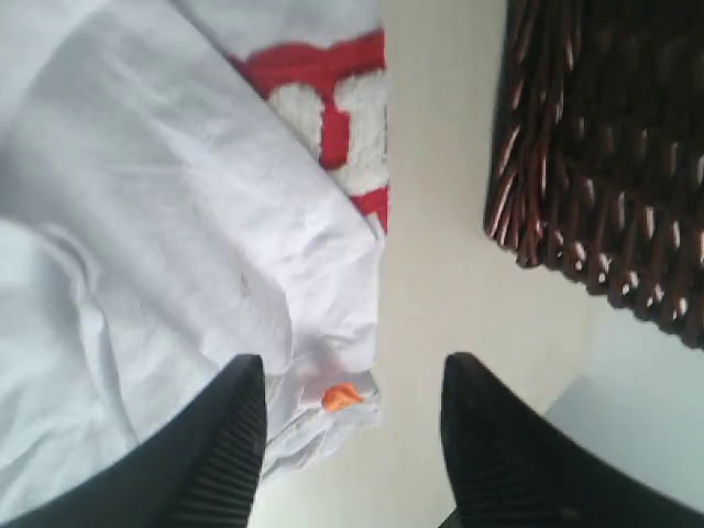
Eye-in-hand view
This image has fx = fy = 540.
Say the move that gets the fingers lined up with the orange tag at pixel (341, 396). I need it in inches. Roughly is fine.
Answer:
Left by 0 inches, down by 4 inches
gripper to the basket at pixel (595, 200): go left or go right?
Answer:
Right
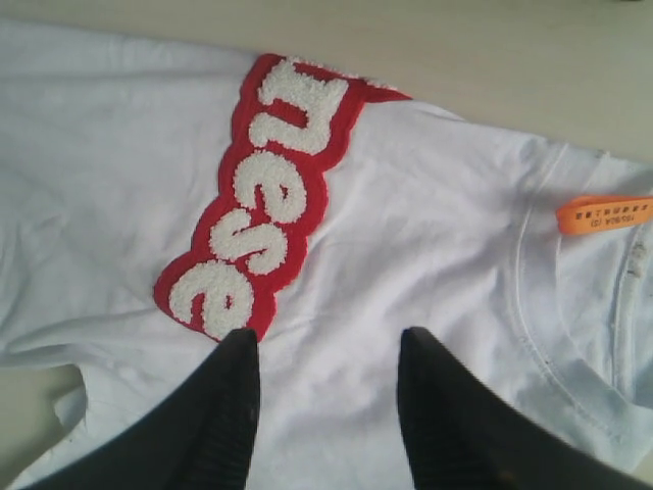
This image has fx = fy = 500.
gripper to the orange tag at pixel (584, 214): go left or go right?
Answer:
Right
